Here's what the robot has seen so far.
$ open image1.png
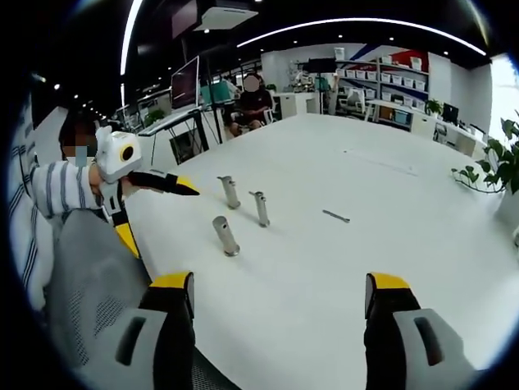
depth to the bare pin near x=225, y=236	22.6 centimetres.
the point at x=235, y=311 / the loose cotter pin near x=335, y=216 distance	22.2 centimetres.
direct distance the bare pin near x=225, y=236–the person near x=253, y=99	259.8 centimetres.
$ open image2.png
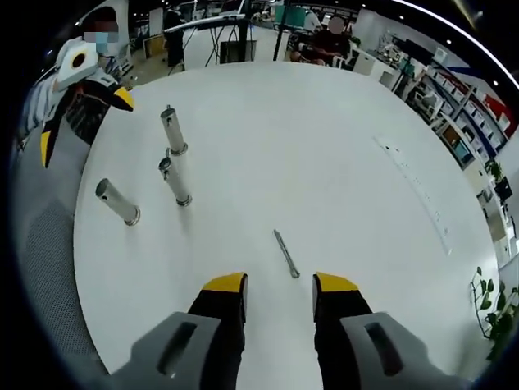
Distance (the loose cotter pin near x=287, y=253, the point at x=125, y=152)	28.6 centimetres.
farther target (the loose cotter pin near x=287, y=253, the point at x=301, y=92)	The point at x=301, y=92.
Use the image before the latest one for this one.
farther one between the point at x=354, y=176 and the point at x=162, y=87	The point at x=162, y=87.
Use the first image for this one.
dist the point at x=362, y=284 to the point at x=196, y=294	22.1 centimetres.
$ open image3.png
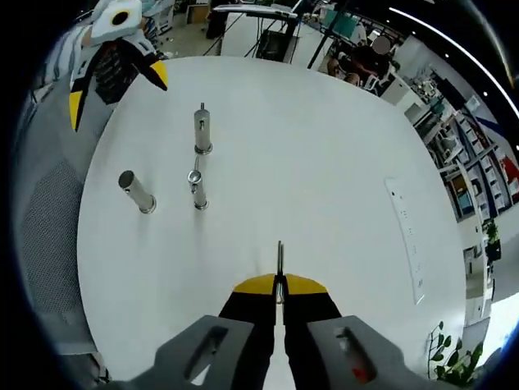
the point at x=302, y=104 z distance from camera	34.6 centimetres.
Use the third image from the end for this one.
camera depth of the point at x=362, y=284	17.3 centimetres.
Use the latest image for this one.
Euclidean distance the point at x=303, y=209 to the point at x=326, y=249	6.5 centimetres.
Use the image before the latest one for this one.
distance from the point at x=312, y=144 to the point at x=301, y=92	19.3 centimetres.
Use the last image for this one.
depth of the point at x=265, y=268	18.9 centimetres.
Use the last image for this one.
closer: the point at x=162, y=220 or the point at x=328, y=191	The point at x=162, y=220.
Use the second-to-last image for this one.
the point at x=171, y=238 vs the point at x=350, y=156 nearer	The point at x=171, y=238.
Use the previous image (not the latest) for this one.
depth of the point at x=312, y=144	24.8 centimetres.
